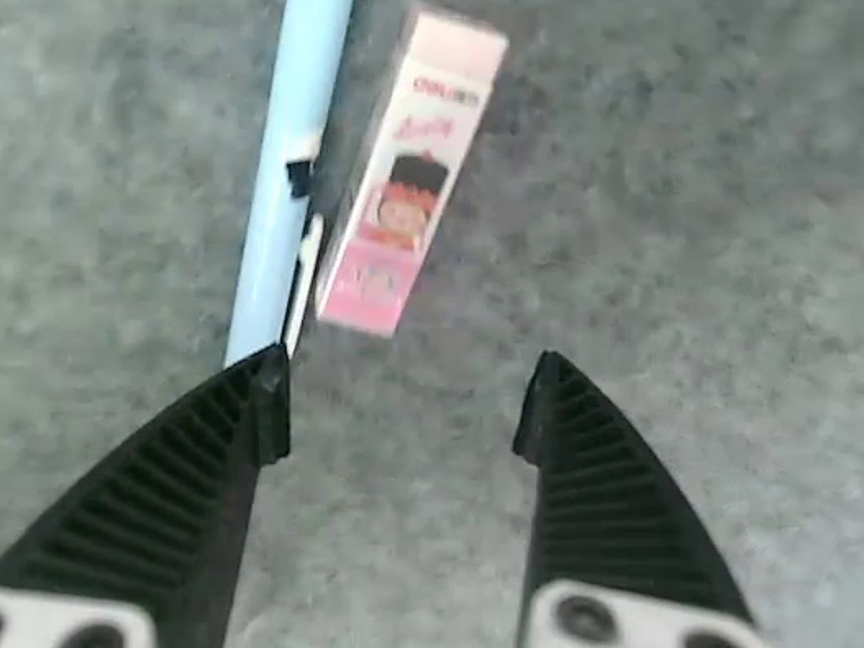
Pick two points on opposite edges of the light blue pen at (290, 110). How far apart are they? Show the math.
True size ≈ 1.1 cm
Endpoints: (267, 106), (327, 117)
Apparent size = sqrt((327 - 267)^2 + (117 - 106)^2) = 61 px
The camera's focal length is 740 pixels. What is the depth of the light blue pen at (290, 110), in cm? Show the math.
Depth = focal length * true size / apparent size = 740 * 1.1 / 61 = 13.3 cm
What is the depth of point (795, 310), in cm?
16.0
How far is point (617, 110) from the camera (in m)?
0.143
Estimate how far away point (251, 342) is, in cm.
15.5
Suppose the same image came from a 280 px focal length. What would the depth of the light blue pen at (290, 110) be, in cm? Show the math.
Depth = focal length * true size / apparent size = 280 * 1.1 / 61 = 5.0 cm
